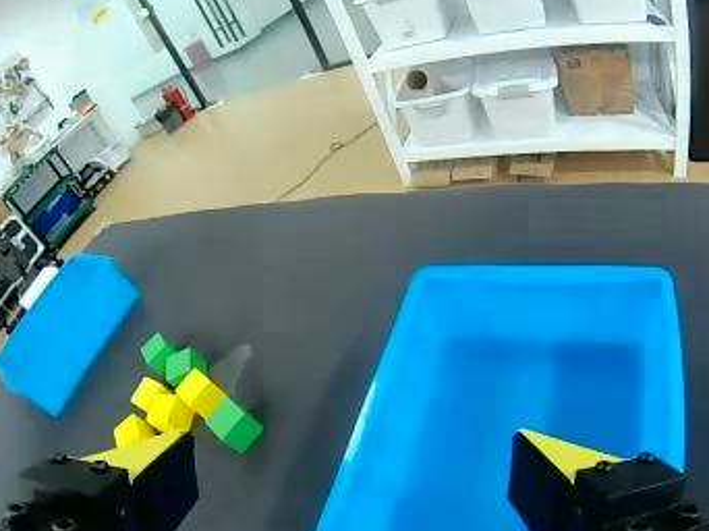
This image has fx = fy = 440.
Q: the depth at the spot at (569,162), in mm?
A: Approximately 1473 millimetres
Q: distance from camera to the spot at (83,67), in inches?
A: Approximately 152.3 inches
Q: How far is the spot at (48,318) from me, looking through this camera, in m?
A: Approximately 0.574 metres
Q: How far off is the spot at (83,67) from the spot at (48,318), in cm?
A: Approximately 477.0 centimetres
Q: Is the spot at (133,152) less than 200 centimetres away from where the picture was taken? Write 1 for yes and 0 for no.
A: 0
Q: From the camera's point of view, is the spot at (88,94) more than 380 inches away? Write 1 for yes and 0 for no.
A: 0
